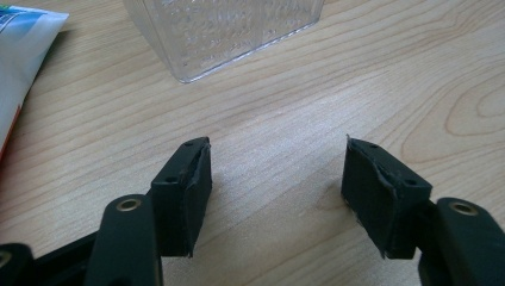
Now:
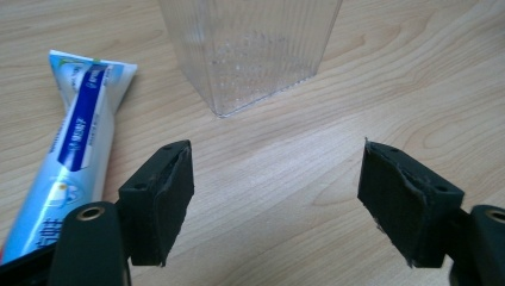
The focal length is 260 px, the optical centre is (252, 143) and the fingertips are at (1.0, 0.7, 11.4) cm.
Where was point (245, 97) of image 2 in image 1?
[219, 53]
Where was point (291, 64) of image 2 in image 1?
[281, 9]
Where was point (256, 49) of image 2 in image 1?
out of view
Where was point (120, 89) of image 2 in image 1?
[35, 48]
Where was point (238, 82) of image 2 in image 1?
[208, 35]
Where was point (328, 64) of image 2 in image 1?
[334, 8]
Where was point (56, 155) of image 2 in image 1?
out of view
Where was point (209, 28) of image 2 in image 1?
out of view
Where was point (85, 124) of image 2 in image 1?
out of view
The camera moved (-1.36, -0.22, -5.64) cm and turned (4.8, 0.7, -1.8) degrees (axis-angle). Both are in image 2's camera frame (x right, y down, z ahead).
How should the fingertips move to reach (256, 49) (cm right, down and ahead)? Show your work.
In image 1: out of view, so can't triangulate
Depth: about 16.1 cm
Right of the camera = (x - centre x) * depth / focal length = (256 - 252) * 16.1 / 260 = 0.2 cm
Down from the camera = (y - centre y) * depth / focal length = (49 - 143) * 16.1 / 260 = -5.8 cm
From the fingertips = (right, down, depth) - fingertips = (0.2, -5.8, 16.1) - (1.0, 0.7, 11.4) = (-0.8, -6.5, 4.7) cm
Between the fingers? no
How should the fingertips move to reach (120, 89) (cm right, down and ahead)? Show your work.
In image 1: (35, 48)
Lens distortion: small
With the camera's turn undone = (35, 48) rotated by (-4.8, -0.7, 1.8) degrees = (38, 65)
Shift in x = 38 - 120 = -82 px
Pixels from centre = 38 - 252 = -214 px
Depth = (focal length * move right - pixels from centre * move ahead) / shift = (260 * (-1.36) - (-214) * (-5.64)) / (-82) = (-353.6 - 1206.96) / (-82) = -1560.56 / (-82) = 19.0 cm
Right of the camera = (x - centre x) * depth / focal length = (120 - 252) * 19.0 / 260 = -9.6 cm
Down from the camera = (y - centre y) * depth / focal length = (89 - 143) * 19.0 / 260 = -3.9 cm
From the fingertips = (right, down, depth) - fingertips = (-9.6, -3.9, 19.0) - (1.0, 0.7, 11.4) = (-10.6, -4.6, 7.6) cm
Between the fingers? no
